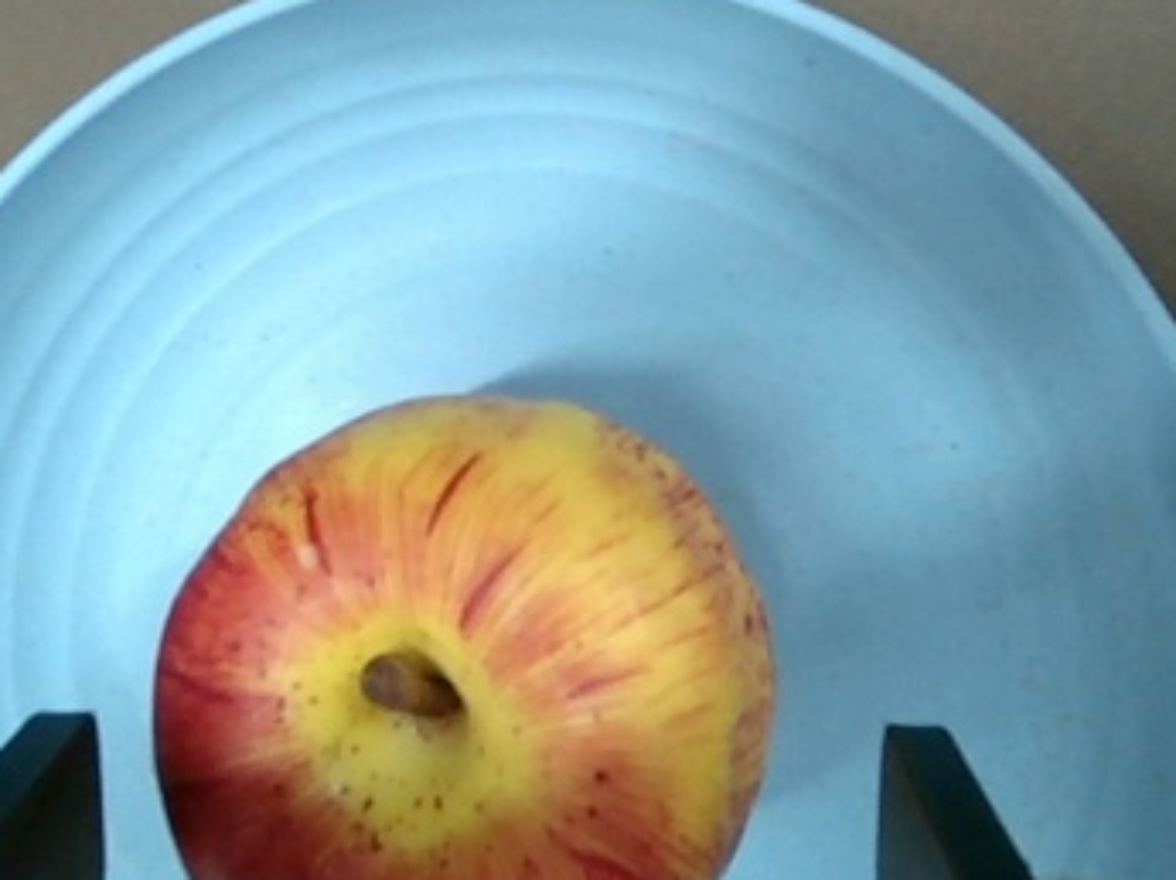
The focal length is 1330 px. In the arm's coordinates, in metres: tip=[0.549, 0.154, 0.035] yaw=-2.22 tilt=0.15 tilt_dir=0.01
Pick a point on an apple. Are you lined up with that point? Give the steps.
Apple: at (465, 663)
Where the gripper would land: (493, 800)
Gap right in the picture ≈ 0.002 m
Gap up in the picture ≈ 0.023 m
Picture right, in the arm's axes = (cos(yaw), sin(yaw)) = (cos(-2.22), sin(-2.22)) = (-0.605, -0.797)
Picture up, in the arm's axes = (-sin(yaw), cos(yaw)) = (0.797, -0.605)
Move = gap right × picture right + gap up × picture up = 0.002 × (-0.605, -0.797) + 0.023 × (0.797, -0.605) = (0.017, -0.016) m
New position = tip + move = (0.549, 0.154) + (0.017, -0.016) = (0.566, 0.138) m
Length of the move = √(0.017² + (-0.016)²) = 0.023 m
Lined up (within 0.02 m)? 0.023 ≥ 0.02, so no
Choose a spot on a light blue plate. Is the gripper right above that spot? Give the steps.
Light blue plate: at (652, 192)
Where the gripper would land: (493, 800)
Gap right in the picture ≈ 0.021 m
Gap up in the picture ≈ 0.079 m
Picture right, in the arm's axes = (cos(yaw), sin(yaw)) = (cos(-2.22), sin(-2.22)) = (-0.605, -0.797)
Picture up, in the arm's axes = (-sin(yaw), cos(yaw)) = (0.797, -0.605)
Move = gap right × picture right + gap up × picture up = 0.021 × (-0.605, -0.797) + 0.079 × (0.797, -0.605) = (0.050, -0.065) m
New position = tip + move = (0.549, 0.154) + (0.050, -0.065) = (0.599, 0.089) m
Length of the move = √(0.050² + (-0.065)²) = 0.082 m
Lined up (within 0.02 m)? 0.082 ≥ 0.02, so no
